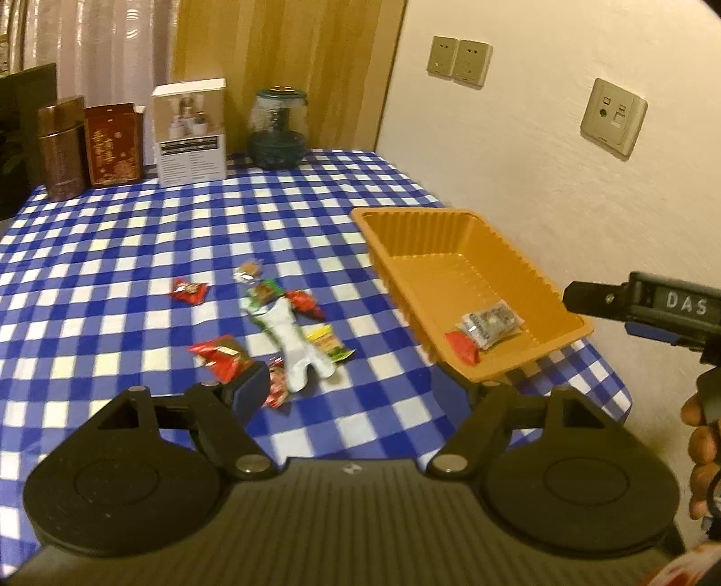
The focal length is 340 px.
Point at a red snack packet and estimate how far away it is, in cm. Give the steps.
Position in the image: (304, 304)
Opposite edges: (285, 293), (323, 313)
Apparent size = √((323 − 285)² + (313 − 293)²) = 43 px
True size ≈ 4.8 cm
Distance from the camera = focal length × true size / apparent size = 340 × 4.8 / 43 = 38.0 cm
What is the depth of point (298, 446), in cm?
24.6
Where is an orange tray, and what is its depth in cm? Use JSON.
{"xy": [444, 265], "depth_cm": 48.2}
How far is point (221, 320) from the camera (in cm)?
33.9
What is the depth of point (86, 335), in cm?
27.9
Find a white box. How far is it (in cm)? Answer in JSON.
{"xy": [189, 121], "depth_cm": 49.6}
